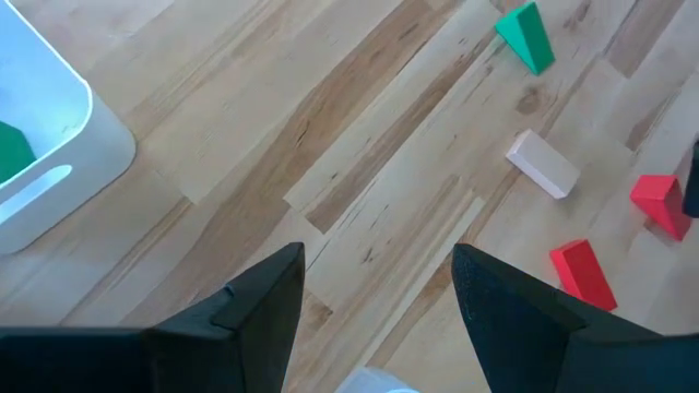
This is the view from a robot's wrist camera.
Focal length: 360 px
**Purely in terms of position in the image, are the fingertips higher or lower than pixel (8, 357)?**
higher

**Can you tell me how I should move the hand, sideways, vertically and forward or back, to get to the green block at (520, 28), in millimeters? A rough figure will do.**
144 mm to the right, 93 mm up, 261 mm forward

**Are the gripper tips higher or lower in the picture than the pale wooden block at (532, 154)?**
lower

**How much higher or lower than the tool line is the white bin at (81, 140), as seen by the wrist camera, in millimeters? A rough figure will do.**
20 mm up

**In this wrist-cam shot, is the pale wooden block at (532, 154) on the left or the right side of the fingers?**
right

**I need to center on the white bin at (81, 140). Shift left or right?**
left

